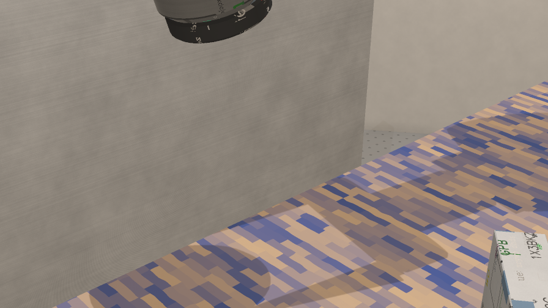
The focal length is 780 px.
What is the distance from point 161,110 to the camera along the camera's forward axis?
1.065 m

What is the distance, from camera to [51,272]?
3.384 feet

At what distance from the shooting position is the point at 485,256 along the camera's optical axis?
68.7cm

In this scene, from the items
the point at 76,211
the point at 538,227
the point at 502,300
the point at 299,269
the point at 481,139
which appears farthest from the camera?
the point at 76,211

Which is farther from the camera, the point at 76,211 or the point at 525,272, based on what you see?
the point at 76,211

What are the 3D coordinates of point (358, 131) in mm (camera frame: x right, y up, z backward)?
(151, 41, -1395)

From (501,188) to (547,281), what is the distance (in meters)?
0.299

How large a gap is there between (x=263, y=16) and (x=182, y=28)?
0.053 meters

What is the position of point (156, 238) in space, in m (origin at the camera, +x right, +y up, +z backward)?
(-0.172, -0.123, -1.143)

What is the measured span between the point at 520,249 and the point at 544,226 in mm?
211

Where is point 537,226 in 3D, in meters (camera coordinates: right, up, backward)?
(0.248, -0.068, -0.734)

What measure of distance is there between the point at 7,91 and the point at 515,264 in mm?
617

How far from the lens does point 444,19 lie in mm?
2776

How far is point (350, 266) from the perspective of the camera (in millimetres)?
671

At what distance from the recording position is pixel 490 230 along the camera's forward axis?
72.6cm

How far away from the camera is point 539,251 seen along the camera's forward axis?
1.768ft

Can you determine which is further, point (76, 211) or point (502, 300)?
point (76, 211)

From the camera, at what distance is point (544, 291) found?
0.499 metres

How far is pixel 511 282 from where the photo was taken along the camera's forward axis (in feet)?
1.661

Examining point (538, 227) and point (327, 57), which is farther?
point (327, 57)

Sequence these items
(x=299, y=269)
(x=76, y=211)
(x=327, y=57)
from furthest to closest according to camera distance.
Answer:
(x=327, y=57)
(x=76, y=211)
(x=299, y=269)

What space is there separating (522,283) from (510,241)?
50 millimetres

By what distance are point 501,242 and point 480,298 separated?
4.04 inches
